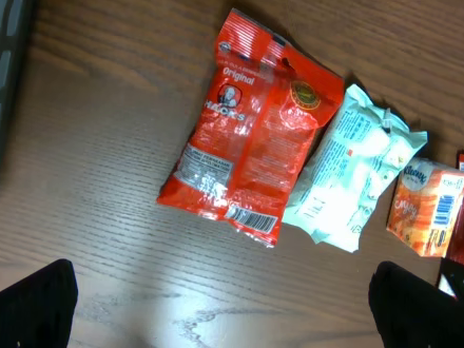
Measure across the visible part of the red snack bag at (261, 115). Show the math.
Physical size: about 15.1 cm
Endpoints: (221, 220), (289, 43)
Size in pixels = sqrt((289 - 221)^2 + (220 - 43)^2) = 190 px
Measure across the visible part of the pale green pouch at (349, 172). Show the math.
Physical size: about 12.5 cm
Endpoints: (310, 234), (388, 112)
Size in pixels = sqrt((388 - 310)^2 + (234 - 112)^2) = 145 px
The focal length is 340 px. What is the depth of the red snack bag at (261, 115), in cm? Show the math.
Depth = focal length * physical size / size in pixels = 340 * 15.1 / 190 = 27.0 cm
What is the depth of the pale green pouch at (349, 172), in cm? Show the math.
Depth = focal length * physical size / size in pixels = 340 * 12.5 / 145 = 29.3 cm
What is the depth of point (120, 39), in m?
0.27
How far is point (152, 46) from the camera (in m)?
0.28
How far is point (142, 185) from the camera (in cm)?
30.1
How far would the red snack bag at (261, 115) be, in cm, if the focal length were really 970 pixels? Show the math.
Depth = focal length * physical size / size in pixels = 970 * 15.1 / 190 = 77.1 cm
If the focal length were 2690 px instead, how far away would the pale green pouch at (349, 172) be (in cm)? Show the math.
Depth = focal length * physical size / size in pixels = 2690 * 12.5 / 145 = 231.9 cm
